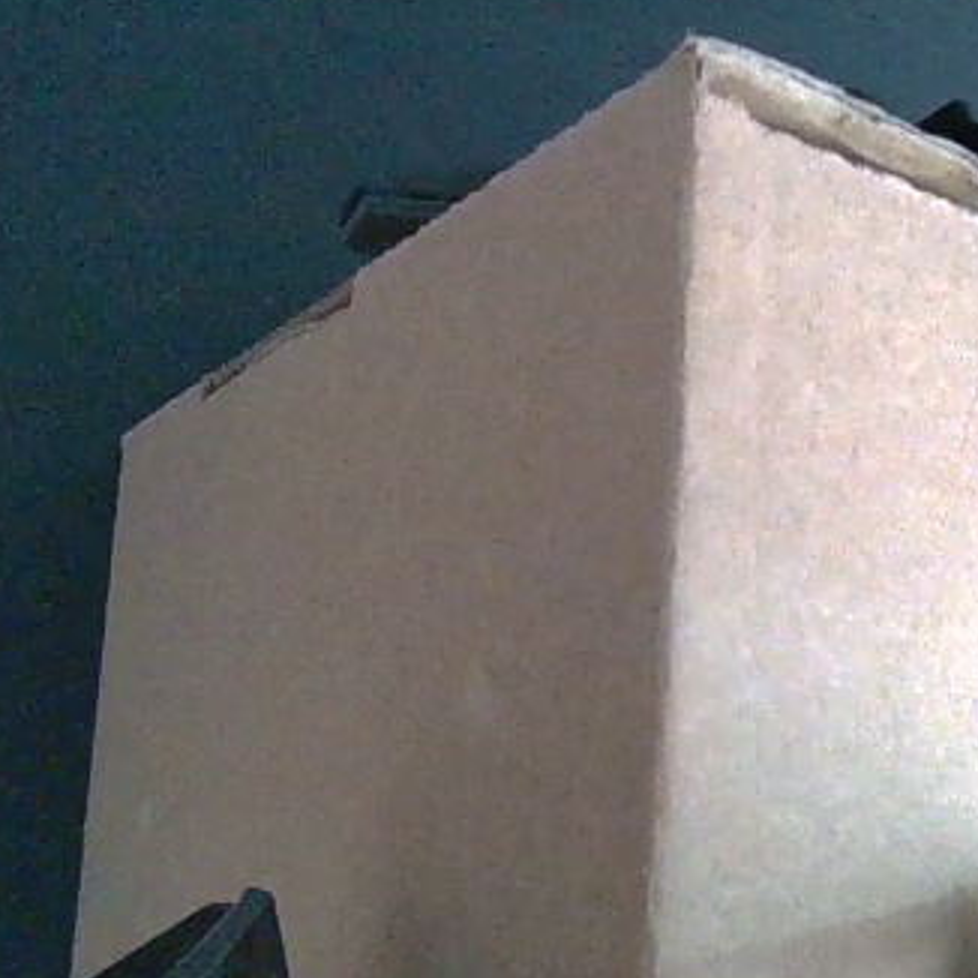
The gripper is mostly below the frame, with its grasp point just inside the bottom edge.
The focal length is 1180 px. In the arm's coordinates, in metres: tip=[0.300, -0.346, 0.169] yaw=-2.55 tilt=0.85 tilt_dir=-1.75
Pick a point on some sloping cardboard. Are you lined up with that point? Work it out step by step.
Sloping cardboard: pixel (631, 616)
Spot straight below the gripper: (670, 970)
Gap right in the picture ≈ -0.010 m
Gap up in the picture ≈ 0.027 m
Picture right, in the arm's axes = (cos(yaw), sin(yaw)) = (cos(-2.55), sin(-2.55)) = (-0.830, -0.558)
Picture up, in the arm's axes = (-sin(yaw), cos(yaw)) = (0.558, -0.830)
Move = gap right × picture right + gap up × picture up = -0.010 × (-0.830, -0.558) + 0.027 × (0.558, -0.830) = (0.023, -0.017) m
New position = tip + move = (0.300, -0.346) + (0.023, -0.017) = (0.323, -0.363) m
Distance to move = √(0.023² + (-0.017)²) = 0.029 m
Lined up (within 0.02 m)? 0.029 ≥ 0.02, so no
